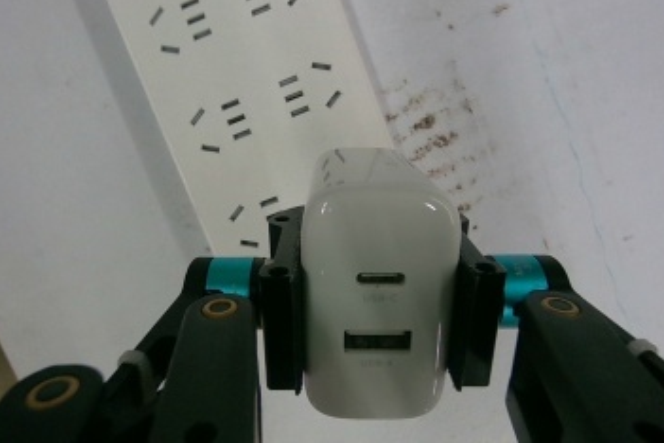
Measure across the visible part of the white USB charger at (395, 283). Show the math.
Real size ≈ 2.9 cm
Edges: (307, 283), (453, 283)
Apparent size = 453 - 307 = 146 px
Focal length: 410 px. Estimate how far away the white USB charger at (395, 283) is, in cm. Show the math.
Distance from the camera = focal length · real size / apparent size = 410 · 2.9 / 146 = 8.1 cm
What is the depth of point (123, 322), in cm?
20.7
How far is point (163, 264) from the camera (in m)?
0.203
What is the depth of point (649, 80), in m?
0.187
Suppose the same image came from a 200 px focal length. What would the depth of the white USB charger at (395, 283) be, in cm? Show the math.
Distance from the camera = focal length · real size / apparent size = 200 · 2.9 / 146 = 4.0 cm
